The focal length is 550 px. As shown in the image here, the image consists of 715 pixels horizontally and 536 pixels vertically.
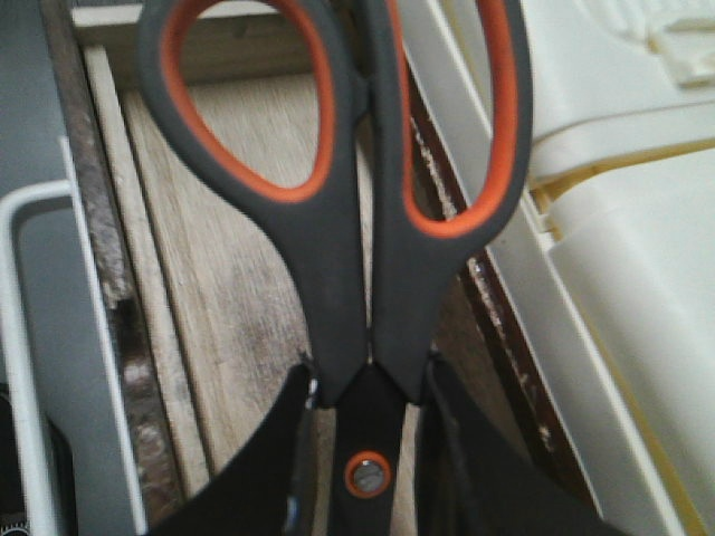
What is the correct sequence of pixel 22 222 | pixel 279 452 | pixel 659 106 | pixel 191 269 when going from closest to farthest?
pixel 279 452
pixel 659 106
pixel 22 222
pixel 191 269

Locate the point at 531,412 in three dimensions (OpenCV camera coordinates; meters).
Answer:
(0.059, 0.055, 0.193)

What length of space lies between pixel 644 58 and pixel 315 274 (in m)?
0.152

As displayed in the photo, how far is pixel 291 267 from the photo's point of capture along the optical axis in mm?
114

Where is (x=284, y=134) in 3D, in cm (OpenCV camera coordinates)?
(-4.3, -6.7, 30.1)

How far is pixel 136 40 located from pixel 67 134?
0.393ft

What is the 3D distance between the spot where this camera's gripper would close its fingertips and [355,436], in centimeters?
0.8

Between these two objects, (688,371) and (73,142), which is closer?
(688,371)

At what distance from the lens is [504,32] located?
0.372ft

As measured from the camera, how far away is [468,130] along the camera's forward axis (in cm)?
20.4

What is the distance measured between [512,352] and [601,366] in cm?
3.3

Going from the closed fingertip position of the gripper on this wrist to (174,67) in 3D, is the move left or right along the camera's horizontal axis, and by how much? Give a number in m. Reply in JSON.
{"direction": "left", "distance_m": 0.037}

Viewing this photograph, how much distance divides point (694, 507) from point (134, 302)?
0.184m

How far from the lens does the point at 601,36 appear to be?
0.189 metres

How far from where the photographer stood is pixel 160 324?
0.683 feet

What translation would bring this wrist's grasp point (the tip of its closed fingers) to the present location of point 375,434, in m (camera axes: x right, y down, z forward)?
(0.002, 0.007, 0.003)

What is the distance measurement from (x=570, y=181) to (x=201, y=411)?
0.173 m

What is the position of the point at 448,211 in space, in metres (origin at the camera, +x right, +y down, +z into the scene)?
(0.034, -0.018, 0.214)

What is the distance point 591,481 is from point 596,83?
13.1 cm

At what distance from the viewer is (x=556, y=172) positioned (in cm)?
17.9

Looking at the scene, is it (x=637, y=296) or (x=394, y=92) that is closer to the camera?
(x=394, y=92)

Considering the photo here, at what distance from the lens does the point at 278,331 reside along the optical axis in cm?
25.7

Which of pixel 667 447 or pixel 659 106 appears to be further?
pixel 659 106

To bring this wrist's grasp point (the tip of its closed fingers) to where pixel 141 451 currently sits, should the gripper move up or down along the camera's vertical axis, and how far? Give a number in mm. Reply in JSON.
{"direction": "down", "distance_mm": 26}

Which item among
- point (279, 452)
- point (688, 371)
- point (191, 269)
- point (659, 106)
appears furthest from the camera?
point (191, 269)

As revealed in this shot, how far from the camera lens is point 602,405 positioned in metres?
0.173

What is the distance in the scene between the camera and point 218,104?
295 millimetres
